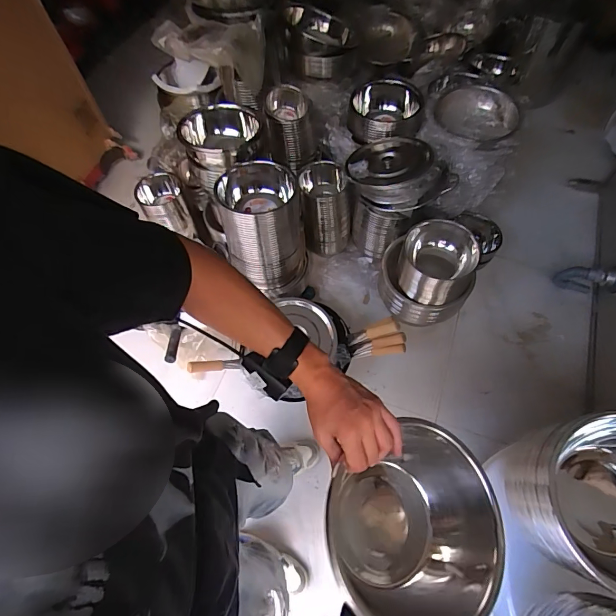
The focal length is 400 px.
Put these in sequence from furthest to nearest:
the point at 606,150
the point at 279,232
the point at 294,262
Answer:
the point at 606,150 > the point at 294,262 > the point at 279,232

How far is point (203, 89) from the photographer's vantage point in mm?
1833

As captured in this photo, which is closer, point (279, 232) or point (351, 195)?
point (279, 232)

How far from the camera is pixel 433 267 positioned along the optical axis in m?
1.430

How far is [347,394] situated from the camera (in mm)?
477

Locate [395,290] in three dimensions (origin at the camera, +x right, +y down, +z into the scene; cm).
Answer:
(32.7, -6.5, 146.4)

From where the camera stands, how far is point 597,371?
139.0 centimetres

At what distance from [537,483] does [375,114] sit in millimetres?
1473

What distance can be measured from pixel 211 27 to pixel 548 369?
1768 mm

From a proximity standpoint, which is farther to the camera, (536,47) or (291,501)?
(536,47)

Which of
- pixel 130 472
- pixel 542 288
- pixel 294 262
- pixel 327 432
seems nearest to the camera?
pixel 130 472

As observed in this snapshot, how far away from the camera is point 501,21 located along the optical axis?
196.4cm

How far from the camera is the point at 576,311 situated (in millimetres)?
1536

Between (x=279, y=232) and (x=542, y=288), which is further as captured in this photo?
(x=542, y=288)

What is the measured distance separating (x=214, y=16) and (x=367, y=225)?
93.2 cm

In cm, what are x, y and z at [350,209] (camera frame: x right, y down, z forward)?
(16.3, -37.6, 151.3)

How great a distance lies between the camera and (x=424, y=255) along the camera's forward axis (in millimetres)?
1414

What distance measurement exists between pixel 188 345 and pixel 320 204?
27.32 inches

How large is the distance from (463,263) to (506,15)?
5.175 feet

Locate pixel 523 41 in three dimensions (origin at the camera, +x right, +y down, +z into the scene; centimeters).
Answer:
(108.7, -133.7, 196.4)

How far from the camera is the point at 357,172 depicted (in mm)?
1370

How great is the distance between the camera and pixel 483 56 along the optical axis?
2012 millimetres

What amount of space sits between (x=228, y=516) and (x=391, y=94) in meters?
1.586
